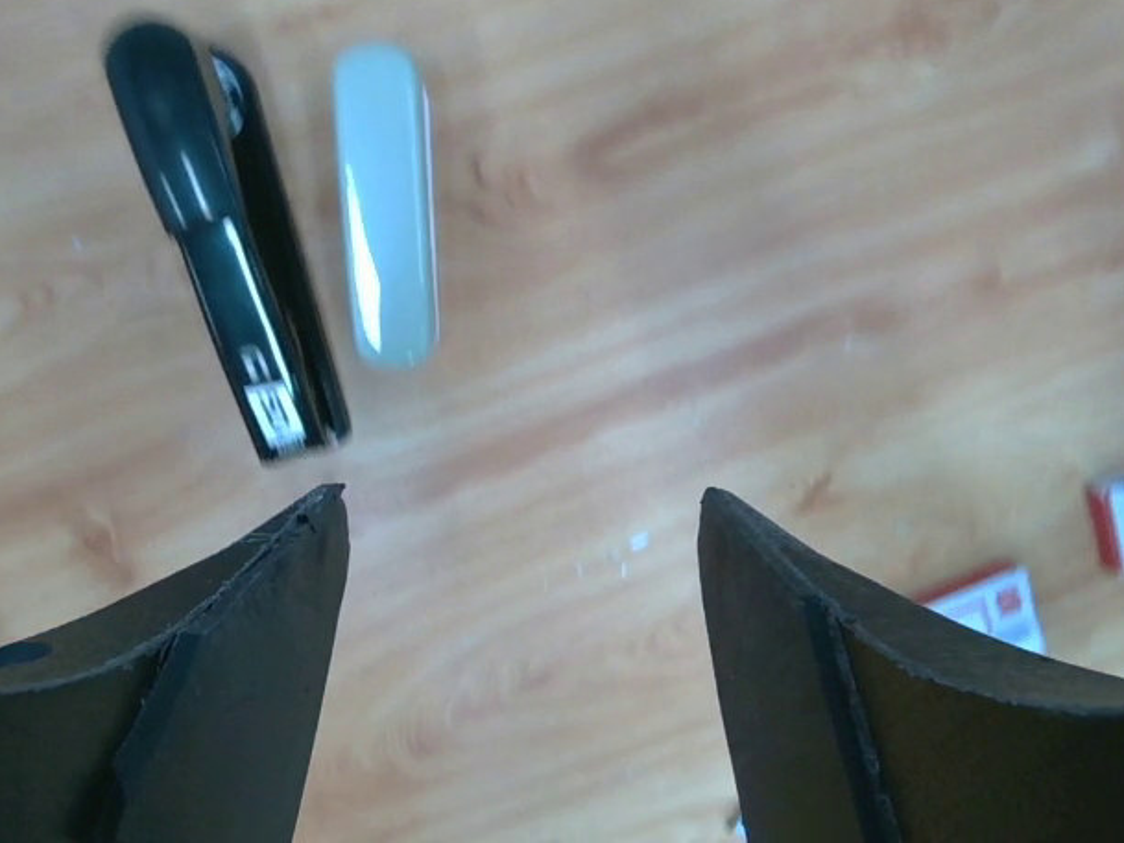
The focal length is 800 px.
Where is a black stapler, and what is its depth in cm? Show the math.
Location: (185, 94)
Edges: (160, 22), (309, 448)
Size in the image = √((309 − 160)² + (448 − 22)²) = 451 px
Real size ≈ 13.9 cm
Depth = focal length × real size / size in the image = 800 × 13.9 / 451 = 24.7 cm
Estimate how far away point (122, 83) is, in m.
0.235
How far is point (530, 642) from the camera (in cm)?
32.4
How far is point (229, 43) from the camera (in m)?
0.290
